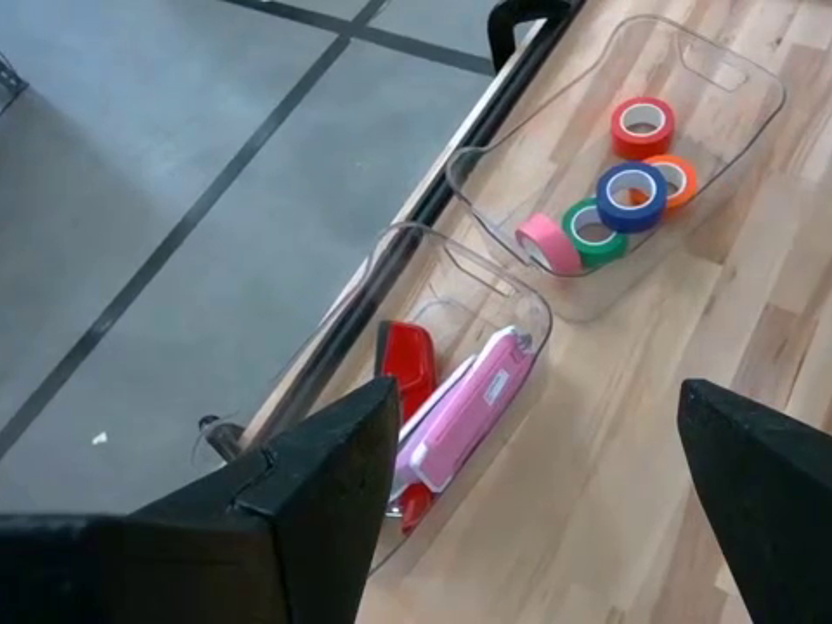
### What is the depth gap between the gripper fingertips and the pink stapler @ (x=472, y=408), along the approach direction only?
10.0 inches

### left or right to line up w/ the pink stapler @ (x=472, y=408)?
Left

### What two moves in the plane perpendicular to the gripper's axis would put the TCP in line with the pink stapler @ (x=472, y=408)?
0.9 inches left and 5.5 inches down

